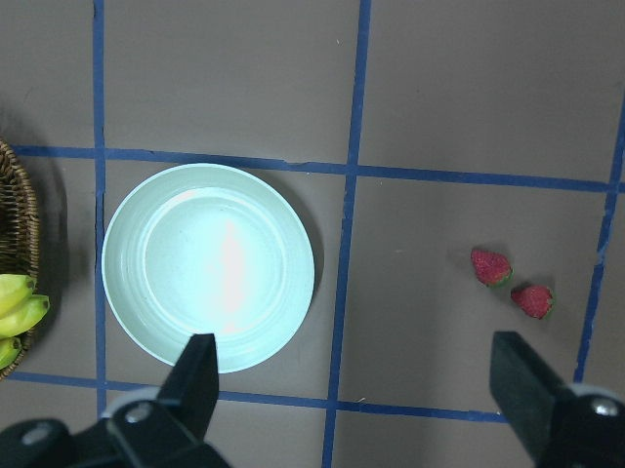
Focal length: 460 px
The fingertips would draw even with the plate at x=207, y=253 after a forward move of 27.0cm.
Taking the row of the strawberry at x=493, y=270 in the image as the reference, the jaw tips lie below it.
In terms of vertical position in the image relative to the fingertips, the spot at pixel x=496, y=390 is further down.
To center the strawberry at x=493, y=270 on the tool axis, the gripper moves 13.6cm right and 4.5cm down.
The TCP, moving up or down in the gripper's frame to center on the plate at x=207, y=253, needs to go 3.8cm down.
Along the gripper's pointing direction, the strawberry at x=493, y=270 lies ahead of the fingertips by 24.4cm.
